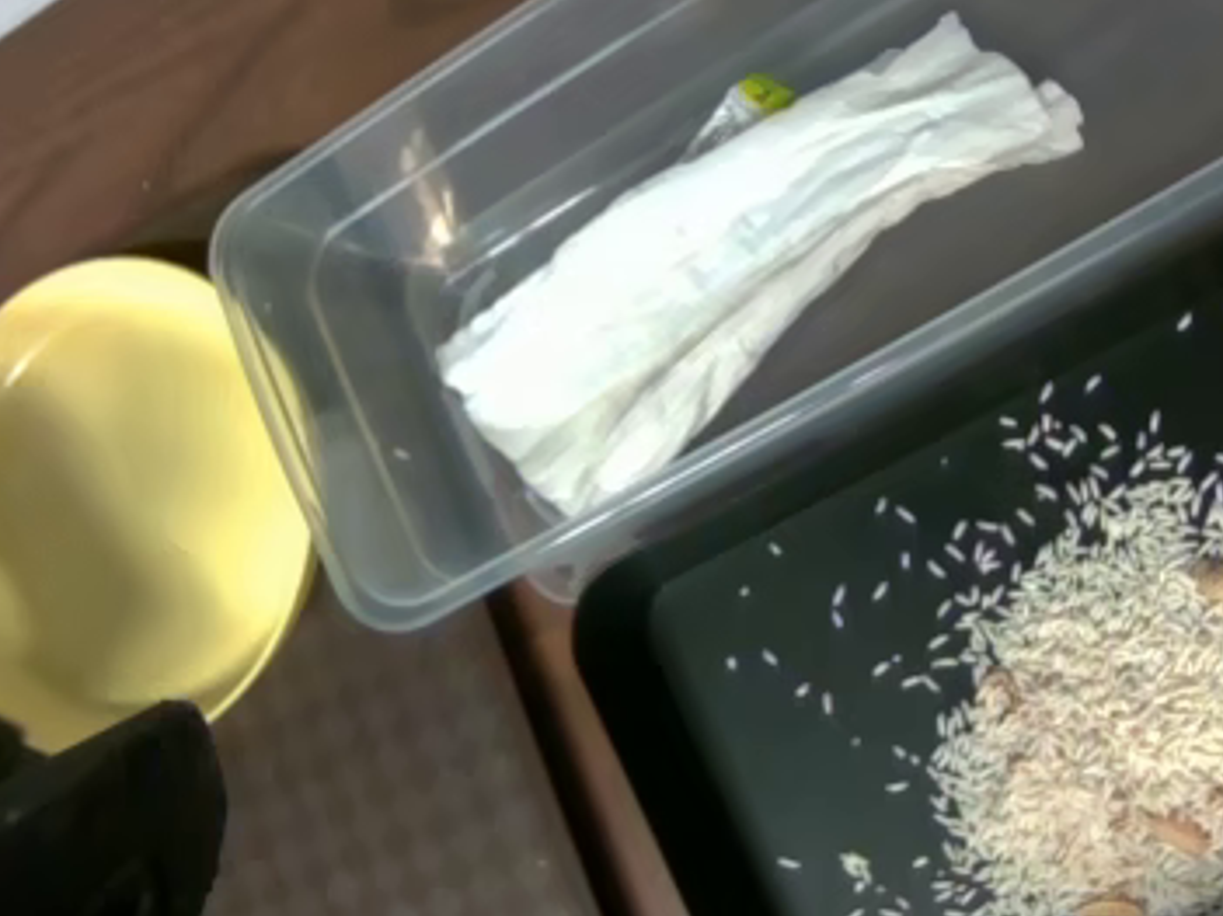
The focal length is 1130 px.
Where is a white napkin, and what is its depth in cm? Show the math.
Position in the image: (601, 363)
Edge pixels: (494, 445), (1000, 58)
Apparent span = sqrt((1000 - 494)^2 + (445 - 58)^2) = 637 px
True span ≈ 19.5 cm
Depth = focal length * true span / apparent span = 1130 * 19.5 / 637 = 34.6 cm
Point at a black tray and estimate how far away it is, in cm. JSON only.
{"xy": [761, 771], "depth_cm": 36.5}
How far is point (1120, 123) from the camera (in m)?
0.35
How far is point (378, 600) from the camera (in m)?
0.29
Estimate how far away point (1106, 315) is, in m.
0.34
